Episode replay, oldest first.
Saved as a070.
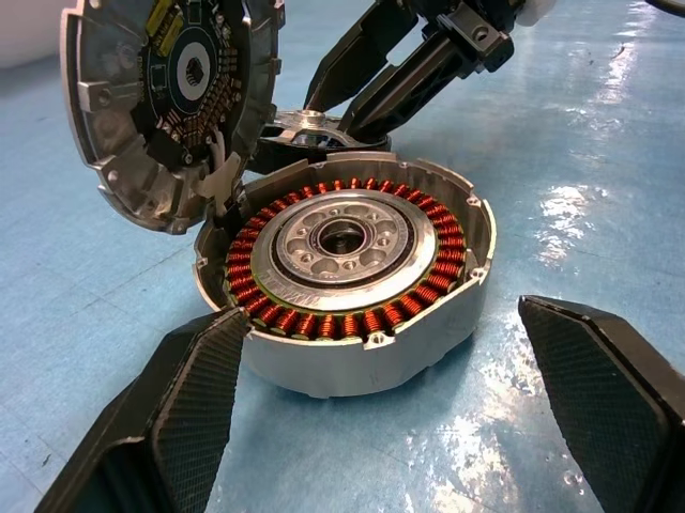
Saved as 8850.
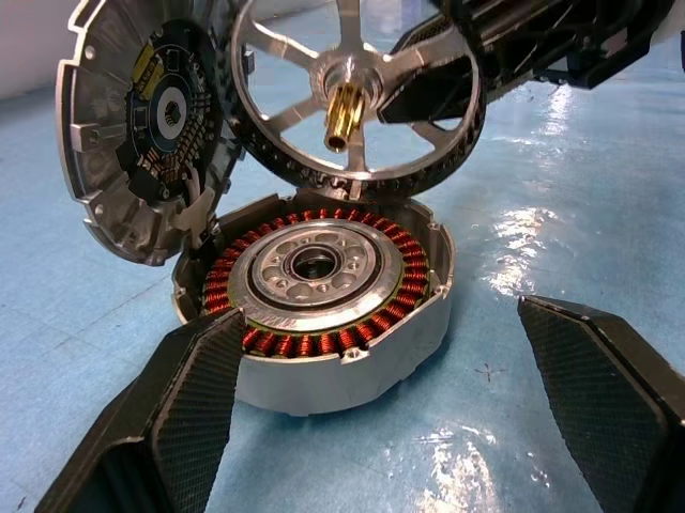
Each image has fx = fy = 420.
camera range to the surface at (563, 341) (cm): 8.3
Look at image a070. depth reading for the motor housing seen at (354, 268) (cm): 12.8
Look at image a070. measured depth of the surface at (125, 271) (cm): 18.0
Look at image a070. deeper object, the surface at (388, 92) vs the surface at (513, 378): surface at (388, 92)
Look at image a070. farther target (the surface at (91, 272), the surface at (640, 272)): surface at (91, 272)
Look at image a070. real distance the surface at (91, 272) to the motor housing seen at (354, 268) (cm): 12.4
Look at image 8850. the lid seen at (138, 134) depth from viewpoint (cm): 10.8
